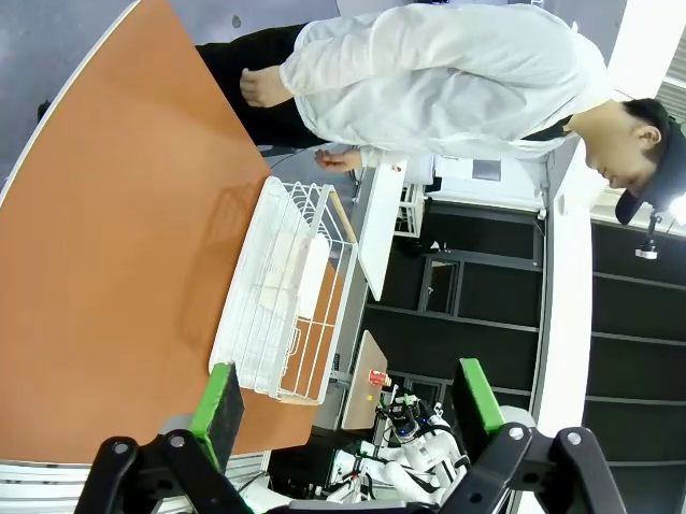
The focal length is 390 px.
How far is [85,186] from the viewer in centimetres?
36.5

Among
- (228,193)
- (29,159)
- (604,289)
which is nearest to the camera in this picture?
(29,159)

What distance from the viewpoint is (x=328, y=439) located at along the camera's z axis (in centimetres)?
205.9

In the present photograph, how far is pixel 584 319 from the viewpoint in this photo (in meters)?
4.669

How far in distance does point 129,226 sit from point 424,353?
197.07 inches

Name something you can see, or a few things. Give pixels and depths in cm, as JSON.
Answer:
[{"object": "large reddish-brown table", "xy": [106, 214], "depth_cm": 40.3}]

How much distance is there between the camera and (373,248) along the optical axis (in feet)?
5.383

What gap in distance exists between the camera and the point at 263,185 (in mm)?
765

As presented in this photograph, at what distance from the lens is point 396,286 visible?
18.275ft

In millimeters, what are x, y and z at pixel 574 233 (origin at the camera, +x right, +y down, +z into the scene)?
(3526, -363, 5218)

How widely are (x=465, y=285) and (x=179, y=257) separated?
523.2 centimetres

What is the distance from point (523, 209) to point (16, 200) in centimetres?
629.0

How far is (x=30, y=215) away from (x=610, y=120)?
1.068m

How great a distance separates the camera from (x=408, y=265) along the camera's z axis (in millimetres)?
5669

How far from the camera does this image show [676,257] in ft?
14.615

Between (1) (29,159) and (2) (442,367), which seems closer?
(1) (29,159)

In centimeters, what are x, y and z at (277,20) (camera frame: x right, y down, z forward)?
(-41.8, -152.5, 217.9)

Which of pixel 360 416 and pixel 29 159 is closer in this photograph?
pixel 29 159
